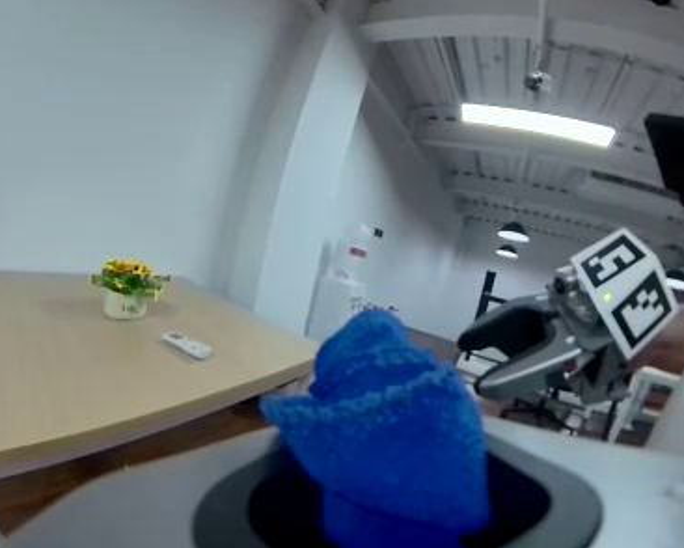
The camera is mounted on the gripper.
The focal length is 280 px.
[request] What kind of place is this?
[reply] It is an indoor room with white walls, a high beamed ceiling and hanging lamps.
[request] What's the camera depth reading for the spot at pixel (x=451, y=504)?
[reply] 58 millimetres
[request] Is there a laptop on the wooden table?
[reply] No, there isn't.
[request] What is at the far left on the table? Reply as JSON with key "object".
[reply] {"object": "potted plant with yellow flowers"}
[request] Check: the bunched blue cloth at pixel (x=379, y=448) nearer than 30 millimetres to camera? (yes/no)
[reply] no
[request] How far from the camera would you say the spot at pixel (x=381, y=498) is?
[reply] 61 millimetres
